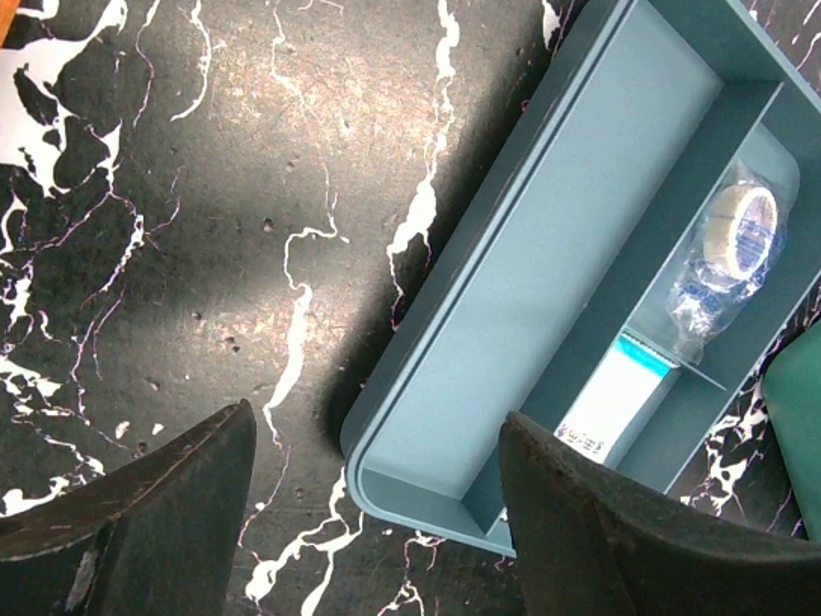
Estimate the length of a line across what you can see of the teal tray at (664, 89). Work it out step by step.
Actual size ~ 21.0 cm
Opposite edges: (471, 544), (765, 35)
Apparent size = sqrt((765 - 471)**2 + (544 - 35)**2) = 588 px
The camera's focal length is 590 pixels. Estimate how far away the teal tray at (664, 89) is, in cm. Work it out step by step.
Depth = focal length * actual size / apparent size = 590 * 21.0 / 588 = 21.1 cm
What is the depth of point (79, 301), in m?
0.186
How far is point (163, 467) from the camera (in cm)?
10.2
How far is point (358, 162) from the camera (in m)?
0.198
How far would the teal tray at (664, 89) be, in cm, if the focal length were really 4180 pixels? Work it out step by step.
Depth = focal length * actual size / apparent size = 4180 * 21.0 / 588 = 149.3 cm
